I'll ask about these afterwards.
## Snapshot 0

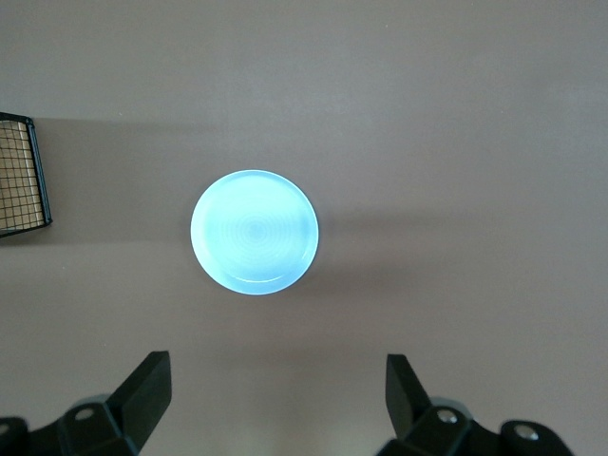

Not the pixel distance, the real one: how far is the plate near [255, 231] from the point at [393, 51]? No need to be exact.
Approx. 318 mm
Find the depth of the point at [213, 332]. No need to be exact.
Approx. 581 mm
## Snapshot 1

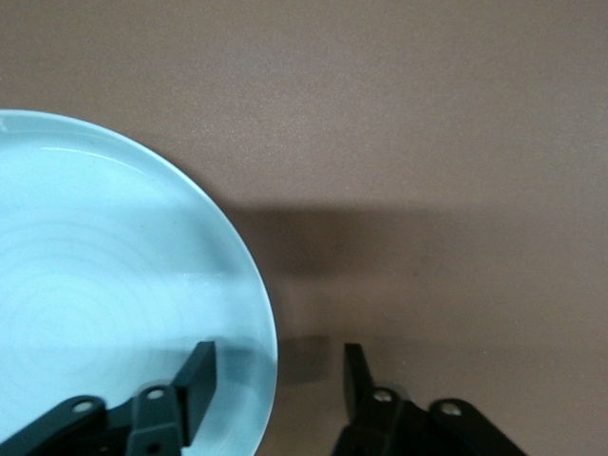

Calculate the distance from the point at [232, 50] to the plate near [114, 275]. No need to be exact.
Approx. 103 mm
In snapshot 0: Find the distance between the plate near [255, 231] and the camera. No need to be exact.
Approx. 548 mm
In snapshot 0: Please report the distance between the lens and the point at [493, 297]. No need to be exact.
Approx. 563 mm
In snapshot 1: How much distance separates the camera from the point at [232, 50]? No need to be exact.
Approx. 143 mm
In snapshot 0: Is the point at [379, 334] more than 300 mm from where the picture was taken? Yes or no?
Yes
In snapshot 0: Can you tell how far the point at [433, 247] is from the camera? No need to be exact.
Approx. 549 mm
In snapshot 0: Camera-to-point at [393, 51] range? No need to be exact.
Approx. 499 mm
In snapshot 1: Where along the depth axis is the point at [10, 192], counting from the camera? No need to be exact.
Approx. 146 mm
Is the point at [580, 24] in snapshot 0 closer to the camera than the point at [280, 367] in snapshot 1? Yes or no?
No
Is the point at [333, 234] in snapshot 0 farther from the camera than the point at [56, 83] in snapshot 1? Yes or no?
Yes
